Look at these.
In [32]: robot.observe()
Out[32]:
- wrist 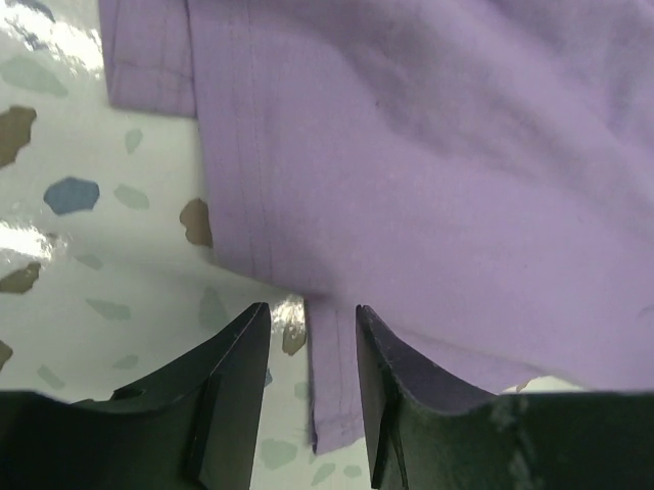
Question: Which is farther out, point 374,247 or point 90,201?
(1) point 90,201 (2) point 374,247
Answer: (2) point 374,247

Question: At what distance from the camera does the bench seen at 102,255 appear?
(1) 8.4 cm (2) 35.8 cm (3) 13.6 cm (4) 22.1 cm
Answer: (3) 13.6 cm

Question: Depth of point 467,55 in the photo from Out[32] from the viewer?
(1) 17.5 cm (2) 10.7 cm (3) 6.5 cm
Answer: (1) 17.5 cm

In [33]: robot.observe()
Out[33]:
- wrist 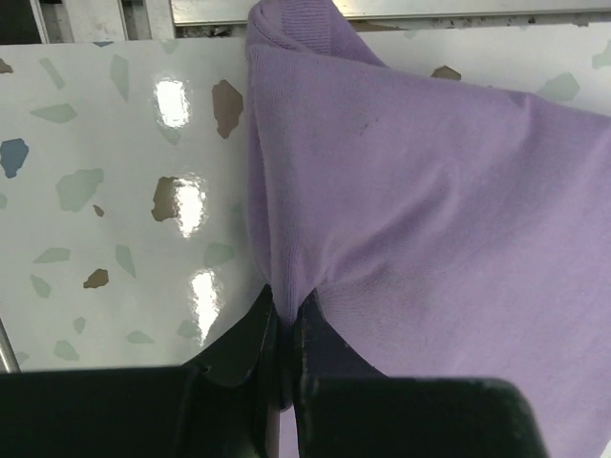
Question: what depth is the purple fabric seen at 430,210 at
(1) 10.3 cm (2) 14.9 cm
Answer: (2) 14.9 cm

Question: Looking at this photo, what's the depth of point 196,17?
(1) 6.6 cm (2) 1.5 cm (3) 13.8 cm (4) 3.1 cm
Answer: (3) 13.8 cm

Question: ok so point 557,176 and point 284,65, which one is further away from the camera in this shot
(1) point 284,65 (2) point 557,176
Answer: (2) point 557,176

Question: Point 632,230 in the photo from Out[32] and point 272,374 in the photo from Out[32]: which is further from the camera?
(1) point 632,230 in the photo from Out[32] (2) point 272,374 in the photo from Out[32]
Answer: (1) point 632,230 in the photo from Out[32]

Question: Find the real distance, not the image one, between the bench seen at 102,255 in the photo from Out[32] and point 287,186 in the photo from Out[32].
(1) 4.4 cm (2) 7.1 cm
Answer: (2) 7.1 cm

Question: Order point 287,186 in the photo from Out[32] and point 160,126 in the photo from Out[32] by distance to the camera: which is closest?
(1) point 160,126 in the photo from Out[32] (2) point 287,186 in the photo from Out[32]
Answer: (1) point 160,126 in the photo from Out[32]

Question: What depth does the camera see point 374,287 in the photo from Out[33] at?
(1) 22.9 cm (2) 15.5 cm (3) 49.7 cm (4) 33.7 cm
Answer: (2) 15.5 cm

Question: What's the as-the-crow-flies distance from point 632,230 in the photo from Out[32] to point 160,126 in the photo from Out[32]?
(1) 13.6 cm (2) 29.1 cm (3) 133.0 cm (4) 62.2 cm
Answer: (2) 29.1 cm

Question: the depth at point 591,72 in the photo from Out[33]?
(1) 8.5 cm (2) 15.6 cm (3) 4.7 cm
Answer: (2) 15.6 cm

